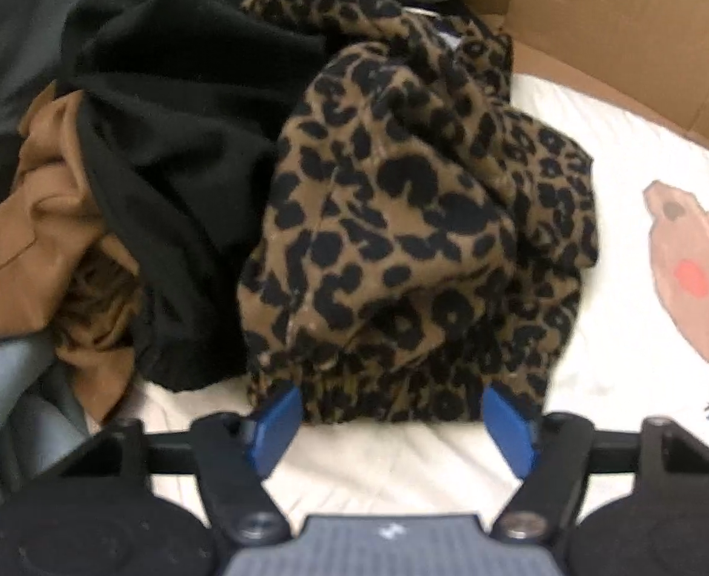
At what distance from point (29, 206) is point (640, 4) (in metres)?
0.63

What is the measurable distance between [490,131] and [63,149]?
230 millimetres

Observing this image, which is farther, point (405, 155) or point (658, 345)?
point (658, 345)

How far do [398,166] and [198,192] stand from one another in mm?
90

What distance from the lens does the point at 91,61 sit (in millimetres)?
195

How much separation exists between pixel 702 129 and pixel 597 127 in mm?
240

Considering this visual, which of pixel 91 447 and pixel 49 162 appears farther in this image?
pixel 49 162

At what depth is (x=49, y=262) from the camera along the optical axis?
0.20 metres

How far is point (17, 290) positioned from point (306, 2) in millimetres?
239

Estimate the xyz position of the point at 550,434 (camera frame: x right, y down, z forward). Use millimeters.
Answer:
(44, 33, 90)

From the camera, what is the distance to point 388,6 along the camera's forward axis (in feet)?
0.75

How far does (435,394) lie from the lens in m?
0.24

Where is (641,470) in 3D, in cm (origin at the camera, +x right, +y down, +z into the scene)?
(5.2, 3.4, 6.5)

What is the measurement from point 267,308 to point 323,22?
182mm

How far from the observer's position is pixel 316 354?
192 mm

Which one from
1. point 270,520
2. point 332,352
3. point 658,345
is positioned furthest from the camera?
point 658,345

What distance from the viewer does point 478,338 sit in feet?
0.82

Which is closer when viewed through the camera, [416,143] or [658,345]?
[416,143]

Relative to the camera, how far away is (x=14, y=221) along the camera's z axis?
21.5 cm

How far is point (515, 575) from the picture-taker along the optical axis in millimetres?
48

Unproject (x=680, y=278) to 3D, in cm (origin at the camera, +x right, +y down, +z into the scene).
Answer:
(27.0, -0.8, 30.0)

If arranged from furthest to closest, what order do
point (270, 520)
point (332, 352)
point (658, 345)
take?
point (658, 345)
point (332, 352)
point (270, 520)

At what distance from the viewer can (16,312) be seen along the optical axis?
0.19m
